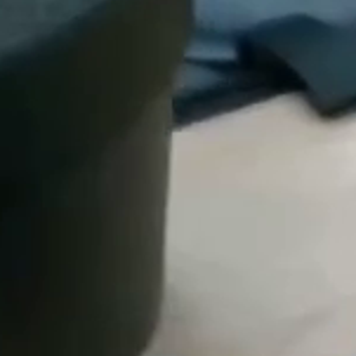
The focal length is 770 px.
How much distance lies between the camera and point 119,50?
125 millimetres

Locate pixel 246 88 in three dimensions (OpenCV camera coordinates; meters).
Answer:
(0.025, -0.031, 0.279)

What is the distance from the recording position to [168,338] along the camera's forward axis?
7.81 inches

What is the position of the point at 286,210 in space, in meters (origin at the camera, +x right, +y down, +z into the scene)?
(0.032, 0.010, 0.229)

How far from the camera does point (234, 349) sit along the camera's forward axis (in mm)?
192

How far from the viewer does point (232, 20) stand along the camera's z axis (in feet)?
0.995

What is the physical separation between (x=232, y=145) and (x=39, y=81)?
14.2 cm

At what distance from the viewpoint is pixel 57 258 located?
0.145m

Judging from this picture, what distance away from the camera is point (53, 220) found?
0.138 metres

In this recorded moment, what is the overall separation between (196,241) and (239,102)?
0.068 metres

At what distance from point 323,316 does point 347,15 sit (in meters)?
0.151

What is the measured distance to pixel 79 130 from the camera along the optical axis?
129 millimetres

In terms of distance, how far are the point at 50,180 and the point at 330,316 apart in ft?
0.308

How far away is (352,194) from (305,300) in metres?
0.044

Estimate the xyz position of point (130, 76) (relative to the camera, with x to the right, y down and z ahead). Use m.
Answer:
(-0.007, -0.016, 0.129)

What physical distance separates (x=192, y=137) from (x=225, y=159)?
0.054ft

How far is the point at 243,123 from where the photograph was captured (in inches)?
10.40

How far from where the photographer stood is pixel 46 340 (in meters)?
0.158
